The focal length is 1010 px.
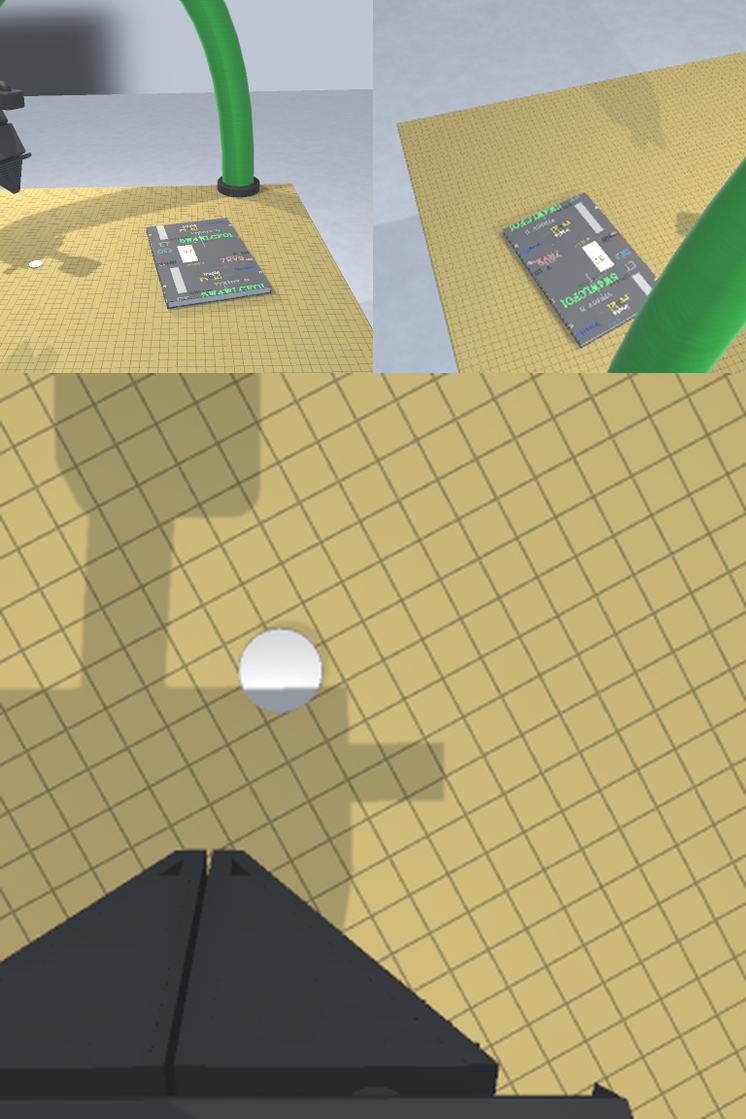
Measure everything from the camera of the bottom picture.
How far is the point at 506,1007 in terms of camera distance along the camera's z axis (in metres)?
0.252

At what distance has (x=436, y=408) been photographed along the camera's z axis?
9.66 inches

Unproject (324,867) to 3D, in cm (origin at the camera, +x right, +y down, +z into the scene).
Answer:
(-1.2, 3.0, 24.6)

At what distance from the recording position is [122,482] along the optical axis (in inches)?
9.30

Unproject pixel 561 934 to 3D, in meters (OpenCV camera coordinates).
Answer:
(0.046, 0.047, 0.254)

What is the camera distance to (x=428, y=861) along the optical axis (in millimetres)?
249

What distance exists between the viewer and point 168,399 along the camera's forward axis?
23.7cm

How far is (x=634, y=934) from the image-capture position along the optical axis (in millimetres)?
256

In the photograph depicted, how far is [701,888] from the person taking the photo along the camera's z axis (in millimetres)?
258

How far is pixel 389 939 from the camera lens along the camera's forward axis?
248mm

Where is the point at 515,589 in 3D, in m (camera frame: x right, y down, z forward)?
(0.034, -0.038, 0.249)

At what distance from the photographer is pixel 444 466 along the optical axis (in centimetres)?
24.6
